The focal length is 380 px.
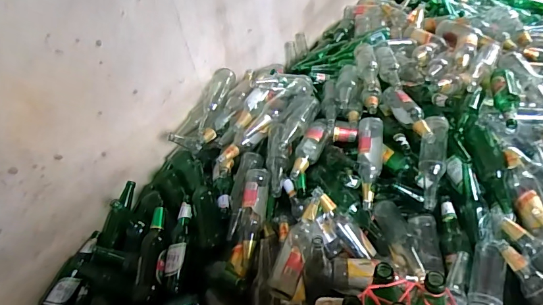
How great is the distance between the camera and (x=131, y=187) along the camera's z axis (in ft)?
3.877

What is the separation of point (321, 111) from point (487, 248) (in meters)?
0.599

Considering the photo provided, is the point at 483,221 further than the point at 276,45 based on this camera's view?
No

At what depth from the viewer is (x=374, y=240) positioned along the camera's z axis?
3.404ft

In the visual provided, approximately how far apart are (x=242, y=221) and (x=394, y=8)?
1204mm

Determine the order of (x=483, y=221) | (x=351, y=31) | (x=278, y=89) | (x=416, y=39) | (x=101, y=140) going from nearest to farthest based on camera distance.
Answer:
(x=483, y=221), (x=101, y=140), (x=278, y=89), (x=416, y=39), (x=351, y=31)

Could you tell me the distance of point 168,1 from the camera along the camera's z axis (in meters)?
1.084

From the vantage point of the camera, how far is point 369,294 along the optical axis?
50.2 cm

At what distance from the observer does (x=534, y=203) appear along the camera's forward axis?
91.5 cm

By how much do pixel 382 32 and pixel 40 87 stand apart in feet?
3.798

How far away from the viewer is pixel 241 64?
1.382 meters

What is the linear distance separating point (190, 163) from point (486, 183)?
0.861 meters

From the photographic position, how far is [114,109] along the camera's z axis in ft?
3.520

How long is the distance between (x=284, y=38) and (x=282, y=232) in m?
0.855

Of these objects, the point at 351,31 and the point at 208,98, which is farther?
the point at 351,31

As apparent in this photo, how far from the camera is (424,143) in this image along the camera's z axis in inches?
40.67

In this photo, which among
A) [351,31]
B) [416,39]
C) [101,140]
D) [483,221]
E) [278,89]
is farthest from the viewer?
[351,31]

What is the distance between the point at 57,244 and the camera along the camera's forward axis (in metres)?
1.050

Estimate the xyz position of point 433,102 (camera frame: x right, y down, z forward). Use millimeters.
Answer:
(471, -146, 1089)

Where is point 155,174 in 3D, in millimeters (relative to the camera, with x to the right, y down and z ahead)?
(-383, 73, 1243)

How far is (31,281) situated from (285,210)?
71.5 centimetres

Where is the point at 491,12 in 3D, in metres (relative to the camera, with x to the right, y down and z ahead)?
(0.868, -0.555, 1.477)

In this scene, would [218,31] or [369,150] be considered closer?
[369,150]
